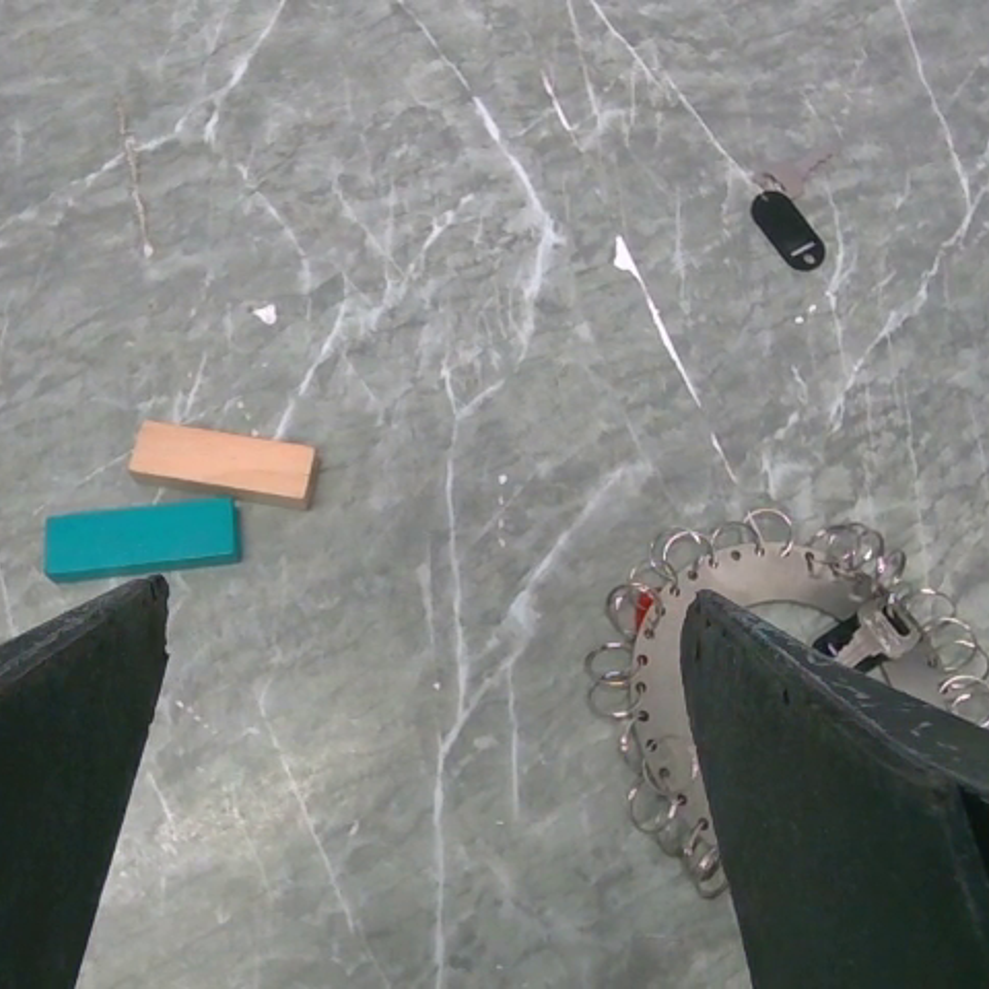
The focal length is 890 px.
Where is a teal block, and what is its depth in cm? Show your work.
Pixel: (143, 540)
Edges: (43, 550), (238, 528)
Span in the image = √((238 - 43)² + (550 - 528)²) = 196 px
Actual span ≈ 7.8 cm
Distance from the camera = focal length · actual span / span in the image = 890 · 7.8 / 196 = 35.4 cm
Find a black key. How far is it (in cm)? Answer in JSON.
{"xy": [788, 225], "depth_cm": 45.4}
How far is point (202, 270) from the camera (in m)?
0.42
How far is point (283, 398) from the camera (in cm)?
40.3
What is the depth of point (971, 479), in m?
0.41
